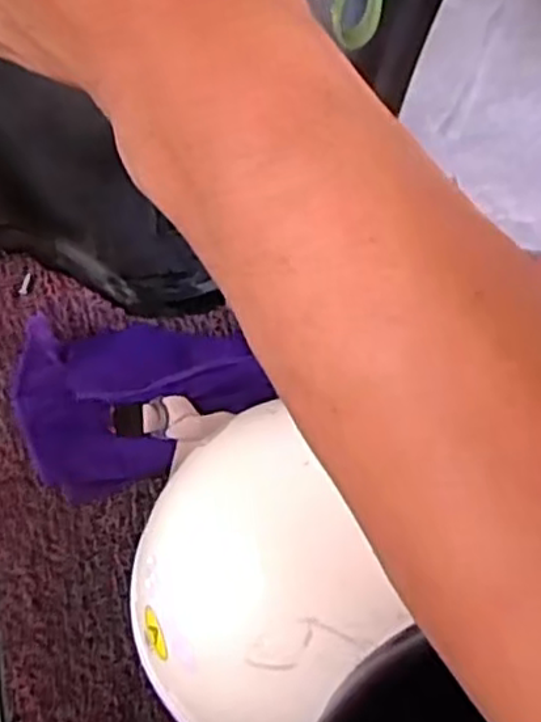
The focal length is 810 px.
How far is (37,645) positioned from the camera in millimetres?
539

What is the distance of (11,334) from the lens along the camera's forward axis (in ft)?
2.039

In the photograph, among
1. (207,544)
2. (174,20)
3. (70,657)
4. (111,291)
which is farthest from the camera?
(111,291)

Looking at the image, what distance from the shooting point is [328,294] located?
0.532 feet

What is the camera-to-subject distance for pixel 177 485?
0.487 m

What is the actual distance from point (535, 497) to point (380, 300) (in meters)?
0.044

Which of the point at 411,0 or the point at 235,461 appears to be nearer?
the point at 235,461

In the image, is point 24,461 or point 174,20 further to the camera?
point 24,461

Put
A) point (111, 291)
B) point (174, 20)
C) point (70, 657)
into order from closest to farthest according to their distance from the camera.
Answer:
point (174, 20), point (70, 657), point (111, 291)

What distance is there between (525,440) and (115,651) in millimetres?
450

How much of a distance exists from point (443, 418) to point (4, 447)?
48.9 cm

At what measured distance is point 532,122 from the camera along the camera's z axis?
1.242 m

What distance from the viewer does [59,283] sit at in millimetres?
641

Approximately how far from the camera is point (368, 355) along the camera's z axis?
0.163 m

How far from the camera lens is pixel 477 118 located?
121.8 centimetres

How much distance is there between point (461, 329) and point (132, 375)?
45.9 centimetres

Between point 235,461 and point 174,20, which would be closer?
point 174,20

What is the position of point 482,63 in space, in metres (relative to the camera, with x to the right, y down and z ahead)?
(0.322, -0.461, 1.274)

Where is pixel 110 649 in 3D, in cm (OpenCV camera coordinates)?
(-10.8, 19.0, 54.5)

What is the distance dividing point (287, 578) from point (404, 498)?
11.06 inches

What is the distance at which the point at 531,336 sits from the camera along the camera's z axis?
6.40 inches

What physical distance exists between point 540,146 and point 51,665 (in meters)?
1.006

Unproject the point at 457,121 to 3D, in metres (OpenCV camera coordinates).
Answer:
(0.269, -0.353, 1.211)
